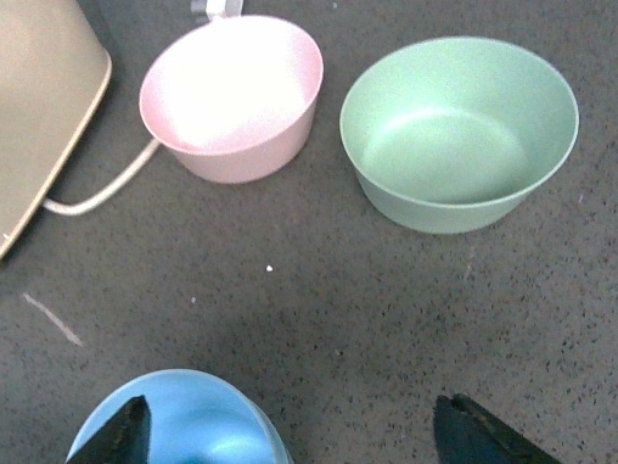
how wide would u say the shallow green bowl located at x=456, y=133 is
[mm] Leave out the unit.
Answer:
115
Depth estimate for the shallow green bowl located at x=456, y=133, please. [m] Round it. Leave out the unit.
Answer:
0.29
